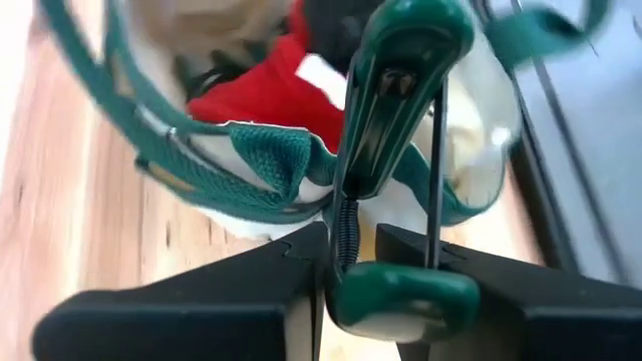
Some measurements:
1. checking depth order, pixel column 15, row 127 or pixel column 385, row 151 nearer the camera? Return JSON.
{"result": "pixel column 385, row 151"}
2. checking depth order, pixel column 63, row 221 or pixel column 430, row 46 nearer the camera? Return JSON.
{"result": "pixel column 430, row 46"}
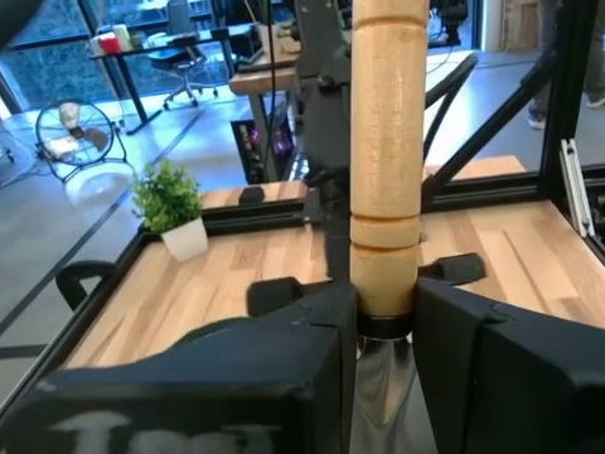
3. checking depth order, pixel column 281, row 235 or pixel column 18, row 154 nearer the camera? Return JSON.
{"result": "pixel column 281, row 235"}
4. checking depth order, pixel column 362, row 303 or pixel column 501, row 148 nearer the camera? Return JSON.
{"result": "pixel column 362, row 303"}
